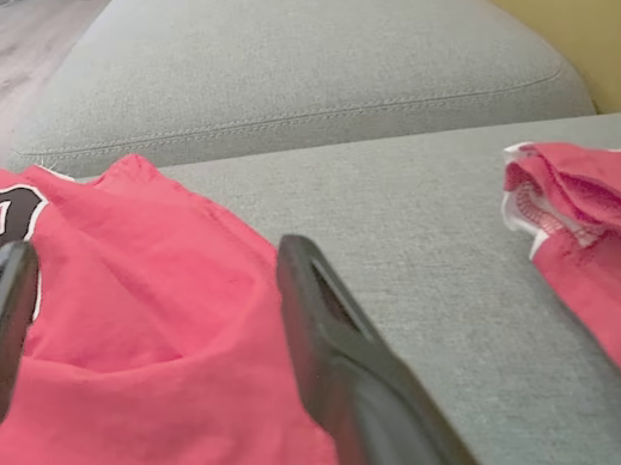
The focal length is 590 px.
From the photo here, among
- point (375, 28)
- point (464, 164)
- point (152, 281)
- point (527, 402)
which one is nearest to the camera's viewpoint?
point (527, 402)

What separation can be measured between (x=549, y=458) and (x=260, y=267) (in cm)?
11.0

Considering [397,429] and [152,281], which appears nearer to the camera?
[397,429]

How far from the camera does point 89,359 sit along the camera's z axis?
0.197 meters

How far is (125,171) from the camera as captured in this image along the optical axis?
353mm

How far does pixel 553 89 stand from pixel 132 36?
17.65 inches

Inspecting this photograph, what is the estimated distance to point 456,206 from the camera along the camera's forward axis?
11.67 inches

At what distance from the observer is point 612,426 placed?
19.2cm

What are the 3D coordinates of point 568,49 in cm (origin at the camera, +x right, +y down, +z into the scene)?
(23.8, -17.5, 63.3)

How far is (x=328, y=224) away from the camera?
28.7 centimetres

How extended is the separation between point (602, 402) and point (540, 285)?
54 mm

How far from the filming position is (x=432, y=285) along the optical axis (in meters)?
0.244

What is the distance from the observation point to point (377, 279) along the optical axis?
0.815 ft

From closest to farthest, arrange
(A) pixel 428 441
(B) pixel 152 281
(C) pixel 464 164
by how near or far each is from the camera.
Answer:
(A) pixel 428 441 → (B) pixel 152 281 → (C) pixel 464 164

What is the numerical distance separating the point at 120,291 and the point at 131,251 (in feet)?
0.169

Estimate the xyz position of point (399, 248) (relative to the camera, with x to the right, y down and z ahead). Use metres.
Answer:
(0.035, 0.006, 0.266)

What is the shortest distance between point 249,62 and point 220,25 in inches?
4.79

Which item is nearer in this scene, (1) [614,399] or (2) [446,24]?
(1) [614,399]

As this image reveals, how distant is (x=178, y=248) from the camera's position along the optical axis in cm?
25.6

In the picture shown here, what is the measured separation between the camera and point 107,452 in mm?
170

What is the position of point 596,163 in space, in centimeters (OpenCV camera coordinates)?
(9.9, -2.5, 24.4)

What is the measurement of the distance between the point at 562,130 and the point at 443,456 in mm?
355

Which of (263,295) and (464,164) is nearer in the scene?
(263,295)
